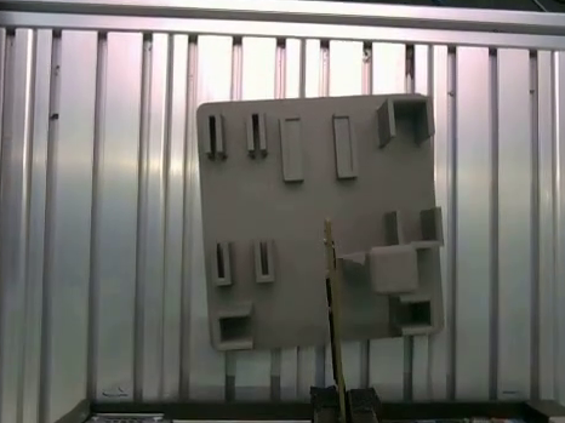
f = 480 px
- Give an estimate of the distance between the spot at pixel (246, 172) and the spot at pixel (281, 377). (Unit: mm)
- 183 millimeters
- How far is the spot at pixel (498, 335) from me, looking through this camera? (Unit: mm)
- 422 millimeters
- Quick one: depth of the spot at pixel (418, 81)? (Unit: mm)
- 440 millimeters
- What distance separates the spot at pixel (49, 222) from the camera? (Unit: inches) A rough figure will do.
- 17 inches
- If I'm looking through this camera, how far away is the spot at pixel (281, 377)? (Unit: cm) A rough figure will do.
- 42 centimeters
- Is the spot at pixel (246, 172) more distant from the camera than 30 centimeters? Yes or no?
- Yes
